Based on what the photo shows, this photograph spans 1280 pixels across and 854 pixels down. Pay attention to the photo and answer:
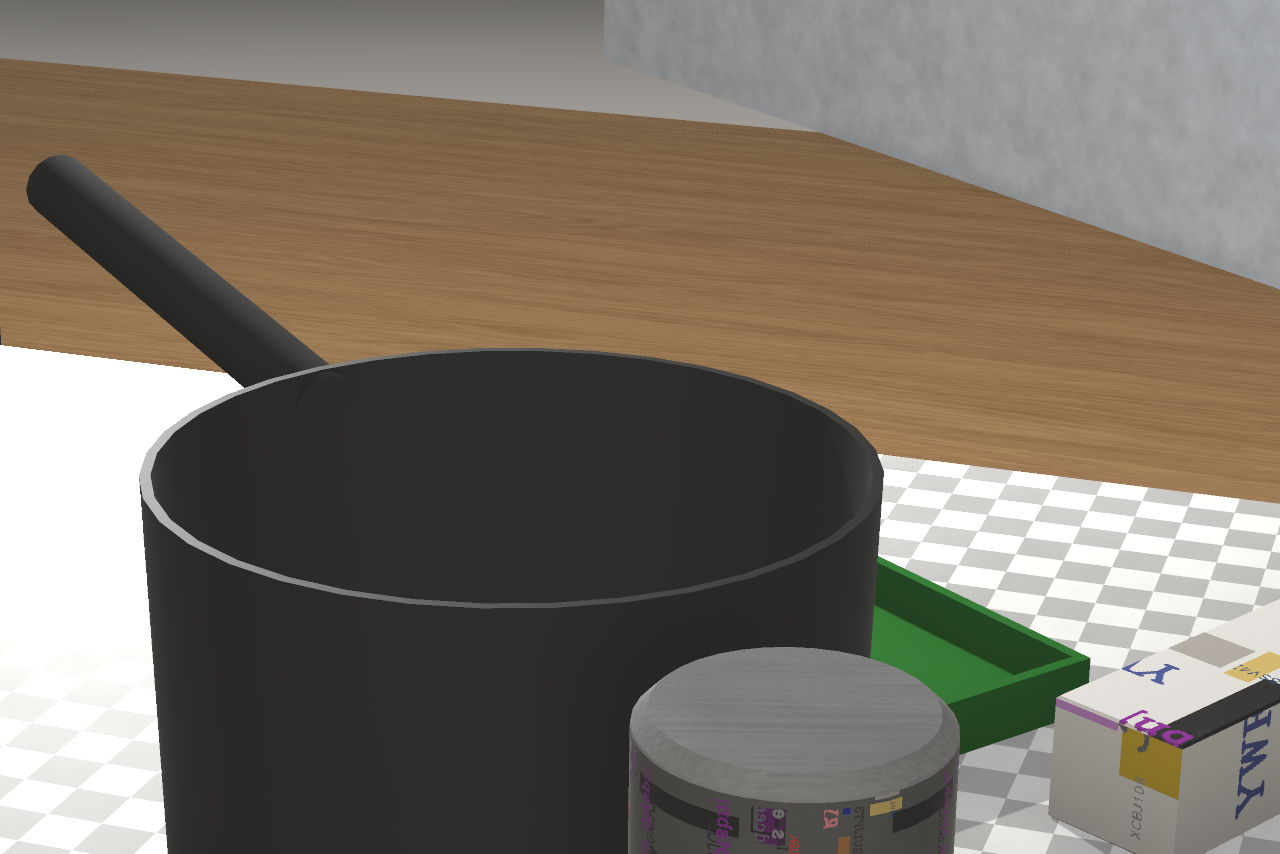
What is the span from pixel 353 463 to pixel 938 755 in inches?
11.23

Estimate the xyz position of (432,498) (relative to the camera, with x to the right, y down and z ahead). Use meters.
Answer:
(-0.064, 0.022, 0.870)

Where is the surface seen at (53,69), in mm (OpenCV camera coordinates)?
(-1247, -760, 6041)

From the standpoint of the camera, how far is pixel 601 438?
2.840 feet

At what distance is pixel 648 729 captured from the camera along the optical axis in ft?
2.062

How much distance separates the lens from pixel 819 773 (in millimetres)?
606

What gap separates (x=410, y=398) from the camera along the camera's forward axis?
2.813ft

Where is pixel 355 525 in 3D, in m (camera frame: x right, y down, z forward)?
(-0.086, 0.030, 0.861)

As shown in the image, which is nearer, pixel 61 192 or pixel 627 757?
pixel 627 757

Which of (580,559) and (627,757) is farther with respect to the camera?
(580,559)

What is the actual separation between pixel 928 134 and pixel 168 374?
13.883ft

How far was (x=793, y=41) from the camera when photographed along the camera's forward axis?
562.9 cm

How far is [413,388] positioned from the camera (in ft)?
2.811

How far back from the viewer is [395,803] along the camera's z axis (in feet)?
2.288

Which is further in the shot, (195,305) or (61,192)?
(61,192)

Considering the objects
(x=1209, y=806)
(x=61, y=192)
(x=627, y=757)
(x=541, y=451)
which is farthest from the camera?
(x=61, y=192)

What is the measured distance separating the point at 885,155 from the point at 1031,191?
41.7cm

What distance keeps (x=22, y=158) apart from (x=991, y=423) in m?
2.176

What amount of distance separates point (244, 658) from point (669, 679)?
0.389ft

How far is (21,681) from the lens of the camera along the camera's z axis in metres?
0.904

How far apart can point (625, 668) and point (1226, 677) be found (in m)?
0.224

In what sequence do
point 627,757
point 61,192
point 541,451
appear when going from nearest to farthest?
point 627,757 → point 541,451 → point 61,192

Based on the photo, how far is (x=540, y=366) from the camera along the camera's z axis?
0.861 metres
